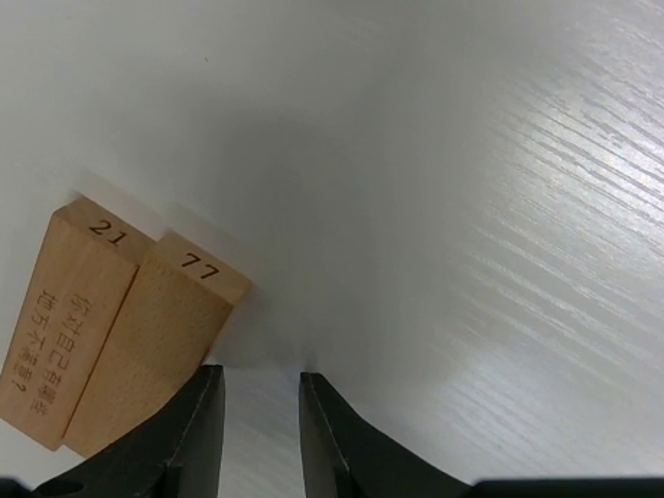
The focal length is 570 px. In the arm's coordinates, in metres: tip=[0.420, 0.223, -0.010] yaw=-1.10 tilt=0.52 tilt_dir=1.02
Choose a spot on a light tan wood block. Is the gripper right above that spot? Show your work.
Light tan wood block: pixel (185, 293)
Where the gripper would land: (262, 372)
Error right in the picture ≈ -0.014 m
Error up in the picture ≈ 0.027 m
Picture right, in the arm's axes = (cos(yaw), sin(yaw)) = (cos(-1.10), sin(-1.10)) = (0.454, -0.891)
Picture up, in the arm's axes = (-sin(yaw), cos(yaw)) = (0.891, 0.454)
Move = error right · picture right + error up · picture up = -0.014 · (0.454, -0.891) + 0.027 · (0.891, 0.454) = (0.018, 0.025) m
Goal = tip + move = (0.420, 0.223) + (0.018, 0.025) = (0.438, 0.248) m
Length of the move = √(0.018² + 0.025²) = 0.031 m
Lined up (within 0.02 m)? 0.031 ≥ 0.02, so no
